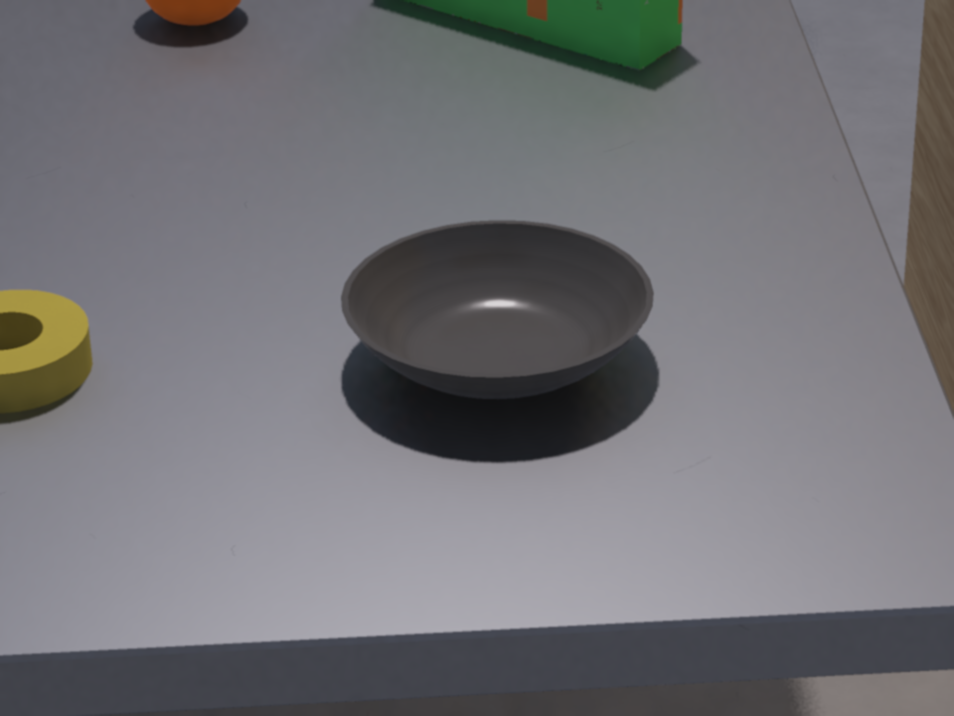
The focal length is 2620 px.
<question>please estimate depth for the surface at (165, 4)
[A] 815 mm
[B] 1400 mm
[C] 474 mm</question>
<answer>[B]</answer>
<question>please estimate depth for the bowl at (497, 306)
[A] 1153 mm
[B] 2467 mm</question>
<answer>[A]</answer>
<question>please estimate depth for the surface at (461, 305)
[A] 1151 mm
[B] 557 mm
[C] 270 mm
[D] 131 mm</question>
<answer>[A]</answer>
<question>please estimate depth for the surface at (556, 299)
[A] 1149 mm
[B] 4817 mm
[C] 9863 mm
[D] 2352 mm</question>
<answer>[A]</answer>
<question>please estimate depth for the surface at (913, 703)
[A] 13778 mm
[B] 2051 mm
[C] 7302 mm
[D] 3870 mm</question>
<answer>[B]</answer>
